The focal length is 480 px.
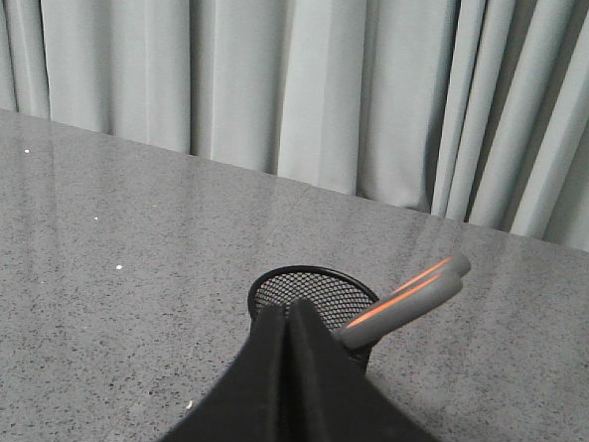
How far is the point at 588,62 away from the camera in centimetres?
60.9

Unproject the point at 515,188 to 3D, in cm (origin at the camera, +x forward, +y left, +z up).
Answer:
(72.5, -32.5, 4.9)

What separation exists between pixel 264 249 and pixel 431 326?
0.198m

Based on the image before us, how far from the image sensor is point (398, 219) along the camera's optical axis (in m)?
0.685

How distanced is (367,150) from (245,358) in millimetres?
696

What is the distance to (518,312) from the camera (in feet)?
1.685

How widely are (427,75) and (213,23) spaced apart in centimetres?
32.4

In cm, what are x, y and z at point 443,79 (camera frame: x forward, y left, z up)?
(68.5, -21.0, 19.9)

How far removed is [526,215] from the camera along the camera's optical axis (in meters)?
0.709

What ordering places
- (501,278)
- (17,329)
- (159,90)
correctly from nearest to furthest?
(17,329)
(501,278)
(159,90)

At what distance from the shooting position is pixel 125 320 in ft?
1.366

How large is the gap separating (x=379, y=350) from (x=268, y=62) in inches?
18.84

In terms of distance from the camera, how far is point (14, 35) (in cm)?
84.0

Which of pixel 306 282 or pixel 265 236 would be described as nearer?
pixel 306 282

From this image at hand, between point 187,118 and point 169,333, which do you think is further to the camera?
point 187,118

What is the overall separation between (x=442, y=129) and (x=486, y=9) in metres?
0.164

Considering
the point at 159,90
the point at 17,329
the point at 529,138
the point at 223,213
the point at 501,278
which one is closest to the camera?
the point at 17,329

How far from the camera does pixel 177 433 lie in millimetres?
66

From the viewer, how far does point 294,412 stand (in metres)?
0.084

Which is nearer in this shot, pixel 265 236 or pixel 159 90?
pixel 265 236

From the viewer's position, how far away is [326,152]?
2.408 ft

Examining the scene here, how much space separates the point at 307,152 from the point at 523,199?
322 mm

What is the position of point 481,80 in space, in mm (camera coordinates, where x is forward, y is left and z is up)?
(653, -250, 188)
